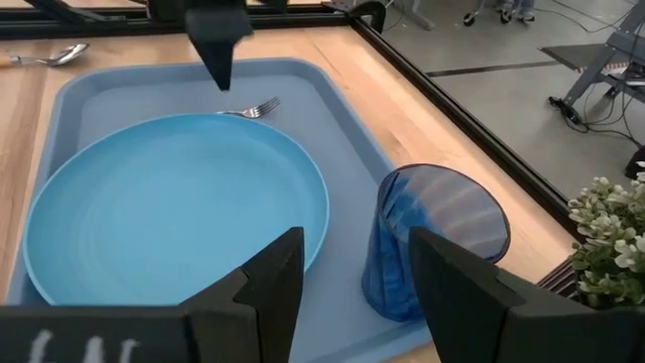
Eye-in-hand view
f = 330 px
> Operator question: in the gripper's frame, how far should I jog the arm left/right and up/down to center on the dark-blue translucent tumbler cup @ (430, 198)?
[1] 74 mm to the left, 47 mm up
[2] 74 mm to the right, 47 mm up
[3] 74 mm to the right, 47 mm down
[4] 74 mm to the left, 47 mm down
[3]
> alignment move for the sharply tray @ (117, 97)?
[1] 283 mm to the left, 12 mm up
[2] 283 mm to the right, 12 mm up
[1]
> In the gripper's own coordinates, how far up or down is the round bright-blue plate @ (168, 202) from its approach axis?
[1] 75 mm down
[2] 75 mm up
[1]
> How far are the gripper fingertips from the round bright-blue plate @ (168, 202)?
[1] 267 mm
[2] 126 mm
[1]
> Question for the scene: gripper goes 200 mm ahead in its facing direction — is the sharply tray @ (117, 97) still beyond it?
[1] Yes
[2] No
[1]
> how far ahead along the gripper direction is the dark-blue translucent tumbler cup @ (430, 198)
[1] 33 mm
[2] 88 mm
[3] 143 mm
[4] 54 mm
[3]
